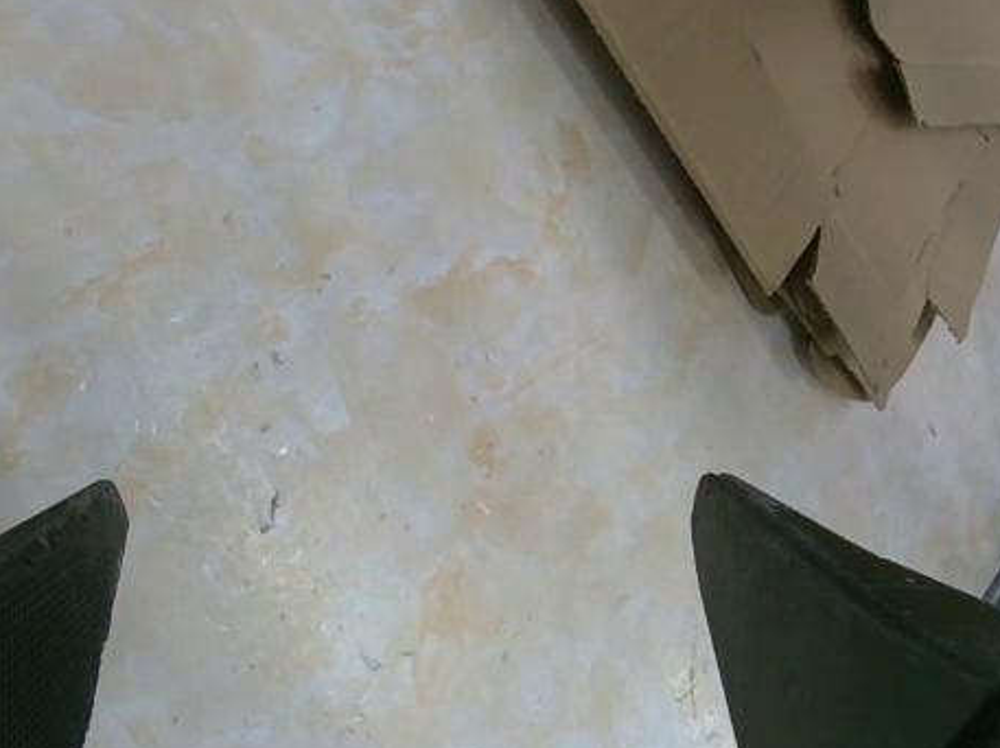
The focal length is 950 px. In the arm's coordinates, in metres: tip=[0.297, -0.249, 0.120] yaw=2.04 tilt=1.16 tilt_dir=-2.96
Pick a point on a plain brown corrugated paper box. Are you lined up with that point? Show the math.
Plain brown corrugated paper box: pixel (858, 200)
Spot straight below the gripper: (185, 524)
Gap right in the image ≈ 0.255 m
Gap up in the image ≈ 0.132 m
Image right, in the arm's axes = (cos(yaw), sin(yaw)) = (cos(2.04), sin(2.04)) = (-0.452, 0.892)
Image up, in the arm's axes = (-sin(yaw), cos(yaw)) = (-0.892, -0.452)
Move = gap right × image right + gap up × image up = 0.255 × (-0.452, 0.892) + 0.132 × (-0.892, -0.452) = (-0.233, 0.168) m
New position = tip + move = (0.297, -0.249) + (-0.233, 0.168) = (0.064, -0.081) m
Length of the move = √((-0.233)² + 0.168²) = 0.287 m
Lined up (within 0.02 m)? 0.287 ≥ 0.02, so no
